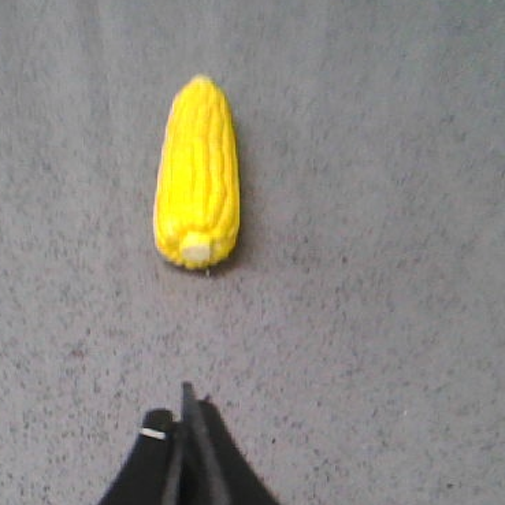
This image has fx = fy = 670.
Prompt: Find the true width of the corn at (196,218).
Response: Maybe 0.047 metres.

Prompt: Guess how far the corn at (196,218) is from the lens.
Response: I'd estimate 0.372 metres.

